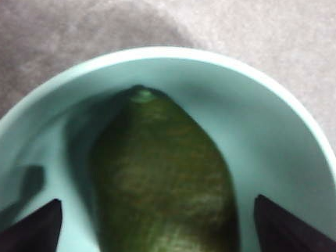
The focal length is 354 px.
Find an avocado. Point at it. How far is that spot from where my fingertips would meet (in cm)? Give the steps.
Where the fingertips would meet: at (162, 206), depth ≈ 12.3 cm
Avocado: at (166, 201), depth ≈ 10.5 cm
Ahead = object depth - fingertip depth = 10.5 - 12.3 = -1.8 cm
Right of the fingertips ≈ 0.1 cm
Down from the fingertips ≈ -0.6 cm
Straight-line distance = √(ahead² + right² + down²) = √((-1.8)² + 0.1² + (-0.6)²) = 1.9 cm
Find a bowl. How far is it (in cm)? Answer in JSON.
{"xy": [271, 145], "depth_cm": 13.2}
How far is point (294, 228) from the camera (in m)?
0.10
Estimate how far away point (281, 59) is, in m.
0.17
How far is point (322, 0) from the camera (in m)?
0.17
